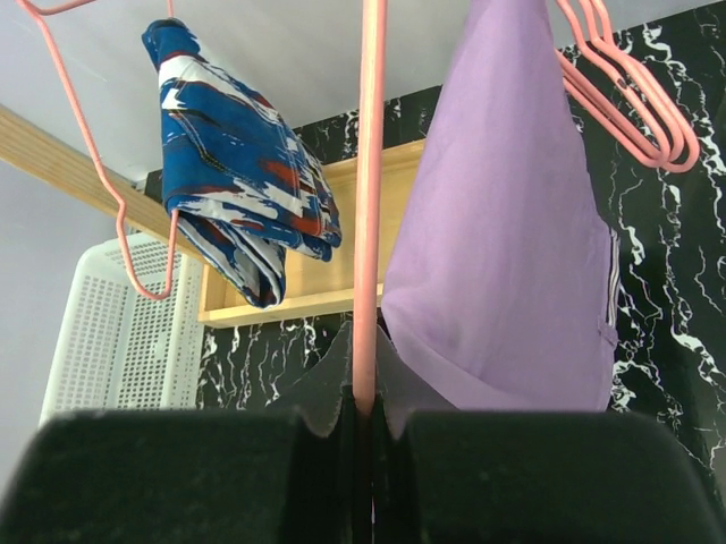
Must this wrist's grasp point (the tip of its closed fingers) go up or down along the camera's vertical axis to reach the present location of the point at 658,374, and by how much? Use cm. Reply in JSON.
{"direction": "down", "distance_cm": 9.2}

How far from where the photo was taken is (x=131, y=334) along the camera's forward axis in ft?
2.747

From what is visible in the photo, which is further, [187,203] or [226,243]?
[226,243]

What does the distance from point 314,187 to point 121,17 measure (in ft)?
1.232

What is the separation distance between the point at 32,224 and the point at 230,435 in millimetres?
1016

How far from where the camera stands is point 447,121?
0.634 feet

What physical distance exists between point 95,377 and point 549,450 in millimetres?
920

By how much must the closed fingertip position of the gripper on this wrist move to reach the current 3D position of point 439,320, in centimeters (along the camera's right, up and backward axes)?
(3.0, 0.3, -2.2)

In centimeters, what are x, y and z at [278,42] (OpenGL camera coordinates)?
(-13.5, 35.6, -66.9)

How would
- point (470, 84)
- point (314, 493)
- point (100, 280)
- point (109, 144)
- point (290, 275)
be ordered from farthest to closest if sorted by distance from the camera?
point (109, 144), point (100, 280), point (290, 275), point (470, 84), point (314, 493)

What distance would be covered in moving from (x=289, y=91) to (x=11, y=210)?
1.806 ft

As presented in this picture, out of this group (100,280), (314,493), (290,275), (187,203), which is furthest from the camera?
(100,280)

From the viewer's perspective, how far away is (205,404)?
28.59 inches

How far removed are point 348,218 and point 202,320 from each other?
0.952 ft

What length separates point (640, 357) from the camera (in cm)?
51.1

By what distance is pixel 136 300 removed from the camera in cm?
86.2

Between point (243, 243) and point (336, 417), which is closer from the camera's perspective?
point (336, 417)

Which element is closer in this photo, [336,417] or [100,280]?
[336,417]

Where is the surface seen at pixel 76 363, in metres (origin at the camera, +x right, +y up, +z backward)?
(-0.507, -0.151, -0.765)

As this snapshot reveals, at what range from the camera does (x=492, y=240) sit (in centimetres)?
19.3

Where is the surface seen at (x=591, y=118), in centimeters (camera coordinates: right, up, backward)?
(32.1, 22.7, -63.0)

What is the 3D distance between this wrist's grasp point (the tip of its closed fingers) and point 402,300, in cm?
2.7

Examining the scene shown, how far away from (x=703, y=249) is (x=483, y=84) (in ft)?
1.582

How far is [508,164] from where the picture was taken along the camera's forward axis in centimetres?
19.9

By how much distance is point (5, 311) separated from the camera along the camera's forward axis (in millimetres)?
768

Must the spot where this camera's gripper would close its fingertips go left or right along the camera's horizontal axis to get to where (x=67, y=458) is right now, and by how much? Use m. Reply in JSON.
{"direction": "left", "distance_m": 0.020}

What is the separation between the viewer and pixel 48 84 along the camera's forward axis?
0.740m
